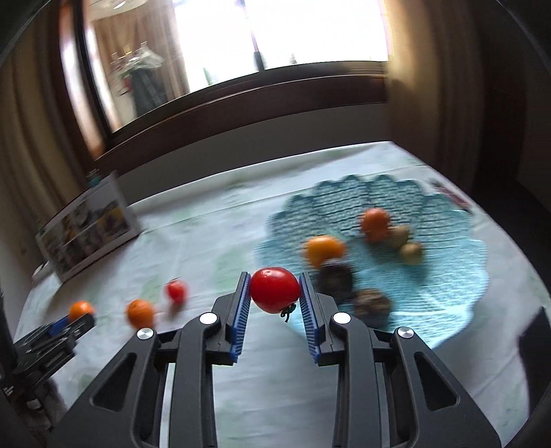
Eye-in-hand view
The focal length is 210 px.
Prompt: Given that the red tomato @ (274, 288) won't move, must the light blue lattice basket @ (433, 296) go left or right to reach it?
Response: left

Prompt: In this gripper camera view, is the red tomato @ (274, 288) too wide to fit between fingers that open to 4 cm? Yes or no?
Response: no

